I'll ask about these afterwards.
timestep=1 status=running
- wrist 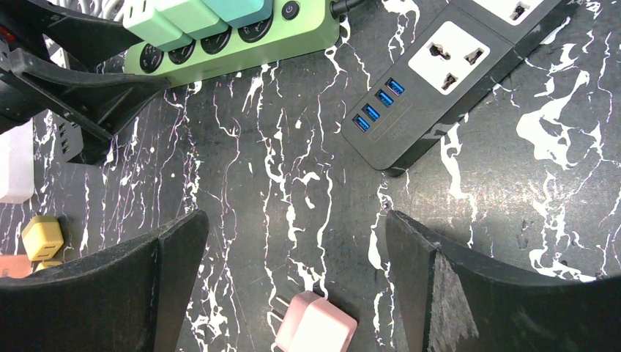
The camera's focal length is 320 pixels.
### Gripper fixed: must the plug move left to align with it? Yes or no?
Yes

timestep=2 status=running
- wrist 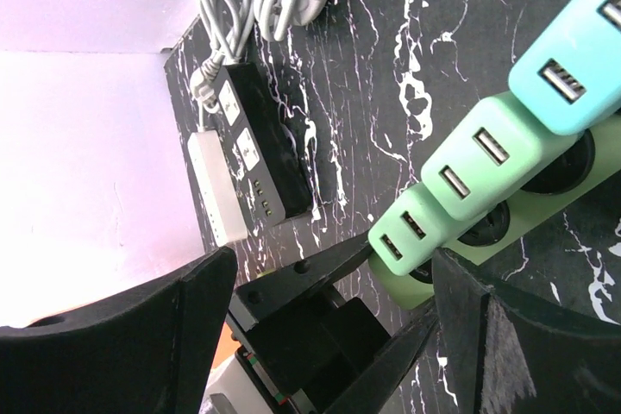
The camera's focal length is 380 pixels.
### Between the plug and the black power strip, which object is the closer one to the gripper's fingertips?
The plug

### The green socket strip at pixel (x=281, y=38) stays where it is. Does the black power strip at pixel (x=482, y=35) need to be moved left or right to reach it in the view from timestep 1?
Left

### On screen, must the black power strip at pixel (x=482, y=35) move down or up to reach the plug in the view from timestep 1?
Down

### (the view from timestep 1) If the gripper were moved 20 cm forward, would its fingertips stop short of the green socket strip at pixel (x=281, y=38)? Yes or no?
No

